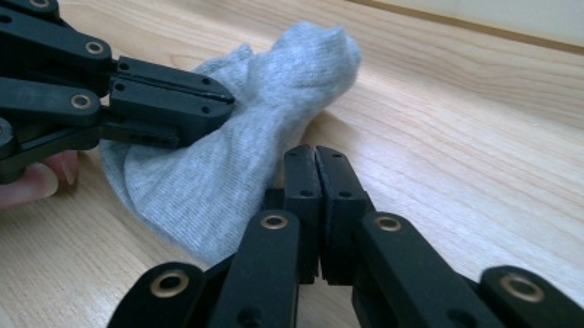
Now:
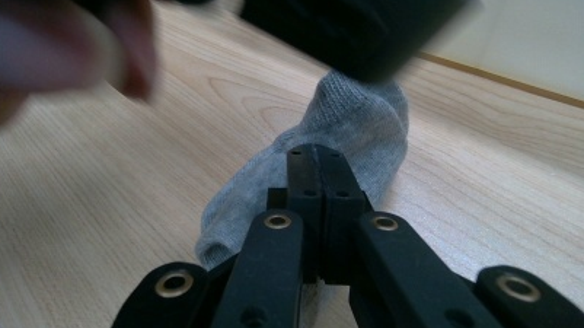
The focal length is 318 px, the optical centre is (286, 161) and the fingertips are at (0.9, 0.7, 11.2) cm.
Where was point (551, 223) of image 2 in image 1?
[535, 177]
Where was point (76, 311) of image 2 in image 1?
[51, 318]
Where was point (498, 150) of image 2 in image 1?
[479, 105]
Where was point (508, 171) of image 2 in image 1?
[490, 125]
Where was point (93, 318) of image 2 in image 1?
[70, 324]
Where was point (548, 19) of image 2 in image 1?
out of view
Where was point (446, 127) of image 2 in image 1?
[424, 85]
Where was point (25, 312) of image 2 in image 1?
out of view
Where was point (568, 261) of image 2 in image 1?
[553, 214]
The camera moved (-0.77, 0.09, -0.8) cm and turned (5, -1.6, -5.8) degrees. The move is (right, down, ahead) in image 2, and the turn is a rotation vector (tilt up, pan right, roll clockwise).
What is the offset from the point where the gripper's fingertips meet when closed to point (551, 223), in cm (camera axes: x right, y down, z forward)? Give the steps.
In image 1: (535, 177)
Lens distortion: small
Without the rotation = (535, 177) rotated by (-5, 1.6, 5.8) degrees = (548, 232)
Parallax in y = 232 - 223 = 9 px, too small to triangulate
Depth by eye: about 11.1 cm
Right of the camera: about 9.4 cm
Down from the camera: about 2.2 cm
From the fingertips = (right, down, depth) - fingertips = (9.4, 2.2, 11.1) - (0.9, 0.7, 11.2) = (8.5, 1.5, -0.1) cm
If I closed now, would that point be between the fingertips? no
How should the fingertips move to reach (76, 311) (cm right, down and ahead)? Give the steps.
In image 1: (51, 318)
Lens distortion: small
Without the rotation = (51, 318) rotated by (-5, 1.6, 5.8) degrees = (38, 325)
Parallax in x = 38 - 76 = -38 px
Pixels from centre = 38 - 286 = -248 px
Depth = (focal length * move right - pixels from centre * move ahead) / parallax = (318 * (-0.77) - (-248) * (-0.8)) / (-38) = (-244.86 - 198.4) / (-38) = -443.26 / (-38) = 11.7 cm
Right of the camera = (x - centre x) * depth / focal length = (76 - 286) * 11.7 / 318 = -7.7 cm
Down from the camera = (y - centre y) * depth / focal length = (311 - 161) * 11.7 / 318 = 5.5 cm
From the fingertips = (right, down, depth) - fingertips = (-7.7, 5.5, 11.7) - (0.9, 0.7, 11.2) = (-8.6, 4.8, 0.5) cm
If I closed now, would that point be between the fingertips? no
